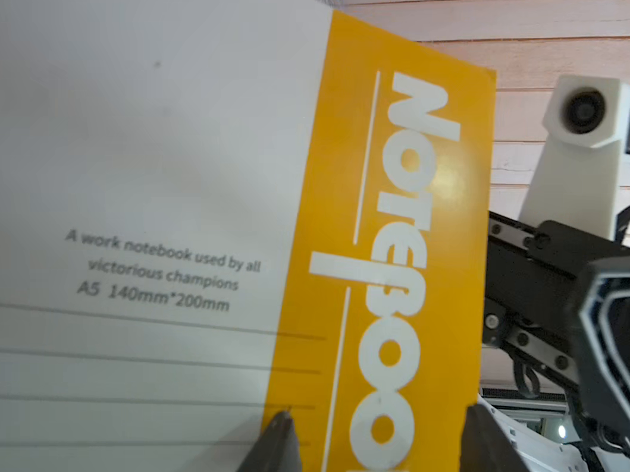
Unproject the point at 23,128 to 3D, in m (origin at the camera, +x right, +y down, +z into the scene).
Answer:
(-0.059, -0.022, 0.093)

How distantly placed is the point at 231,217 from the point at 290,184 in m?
0.02

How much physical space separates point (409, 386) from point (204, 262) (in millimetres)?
60

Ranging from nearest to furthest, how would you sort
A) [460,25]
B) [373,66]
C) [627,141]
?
[373,66] < [627,141] < [460,25]

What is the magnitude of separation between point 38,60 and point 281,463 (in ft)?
0.31

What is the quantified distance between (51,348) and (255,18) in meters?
0.08

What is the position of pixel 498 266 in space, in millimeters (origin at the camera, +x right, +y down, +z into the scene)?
(100, 16, 206)

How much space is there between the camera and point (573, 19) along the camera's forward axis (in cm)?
47.2

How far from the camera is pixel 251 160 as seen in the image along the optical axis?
10.3 cm

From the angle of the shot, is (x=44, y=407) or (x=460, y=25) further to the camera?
(x=460, y=25)

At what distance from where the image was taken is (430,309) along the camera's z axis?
110 mm

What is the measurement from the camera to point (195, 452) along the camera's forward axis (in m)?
0.10

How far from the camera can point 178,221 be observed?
0.10 meters

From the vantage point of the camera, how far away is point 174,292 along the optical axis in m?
0.10

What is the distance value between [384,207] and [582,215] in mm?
138

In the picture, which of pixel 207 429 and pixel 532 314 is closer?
pixel 207 429

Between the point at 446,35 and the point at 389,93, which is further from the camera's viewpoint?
the point at 446,35

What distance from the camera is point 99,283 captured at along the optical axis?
94 mm

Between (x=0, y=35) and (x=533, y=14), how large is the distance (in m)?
0.59

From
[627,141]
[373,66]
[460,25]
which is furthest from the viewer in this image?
[460,25]

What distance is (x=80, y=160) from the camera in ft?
0.31

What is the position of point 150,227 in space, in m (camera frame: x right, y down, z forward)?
(-0.036, -0.002, 0.097)

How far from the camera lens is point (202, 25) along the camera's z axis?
0.338ft
